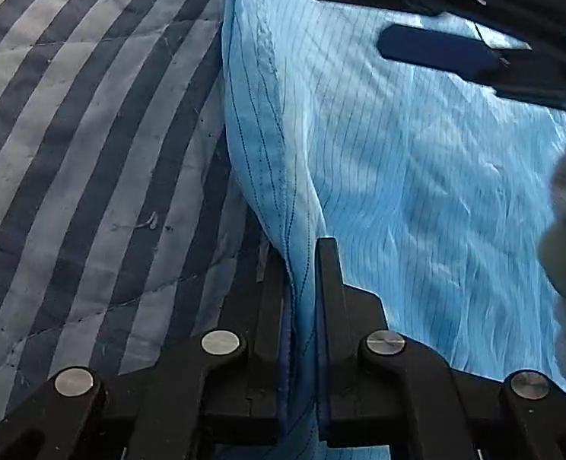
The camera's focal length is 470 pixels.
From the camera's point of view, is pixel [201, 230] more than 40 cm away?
No

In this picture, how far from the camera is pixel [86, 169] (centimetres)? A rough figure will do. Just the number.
18

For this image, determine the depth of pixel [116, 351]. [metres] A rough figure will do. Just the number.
0.17

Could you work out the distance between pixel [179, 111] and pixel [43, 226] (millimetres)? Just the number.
90

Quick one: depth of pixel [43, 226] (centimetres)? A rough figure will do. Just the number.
16

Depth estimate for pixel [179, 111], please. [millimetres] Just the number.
219

